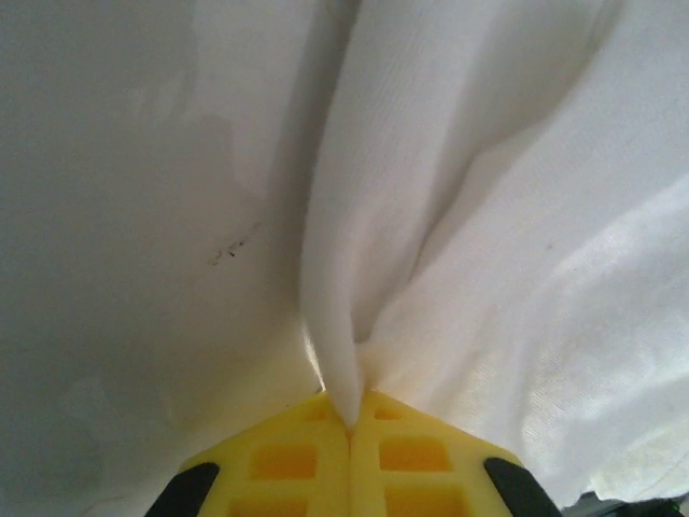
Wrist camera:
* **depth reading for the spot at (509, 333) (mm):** 127
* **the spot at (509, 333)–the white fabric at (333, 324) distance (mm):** 68
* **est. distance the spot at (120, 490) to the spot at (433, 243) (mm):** 79
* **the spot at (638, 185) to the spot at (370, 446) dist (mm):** 109
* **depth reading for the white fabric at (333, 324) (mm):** 84
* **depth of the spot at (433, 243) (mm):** 92
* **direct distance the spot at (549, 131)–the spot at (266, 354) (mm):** 78
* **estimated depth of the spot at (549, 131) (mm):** 94
